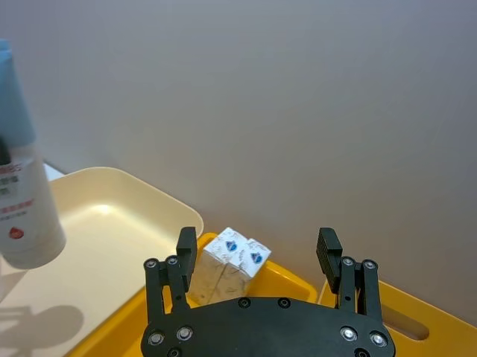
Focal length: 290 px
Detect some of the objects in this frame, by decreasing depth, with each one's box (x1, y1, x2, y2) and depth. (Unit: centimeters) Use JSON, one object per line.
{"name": "cream plastic tray", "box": [0, 167, 203, 357], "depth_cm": 51.9}
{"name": "yellow plastic tray", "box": [318, 282, 477, 357], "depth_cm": 36.7}
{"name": "small white box", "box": [189, 228, 247, 305], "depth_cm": 36.2}
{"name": "small white box", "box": [209, 239, 271, 303], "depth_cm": 36.1}
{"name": "yellow plastic tray", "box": [67, 234, 318, 357], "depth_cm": 30.7}

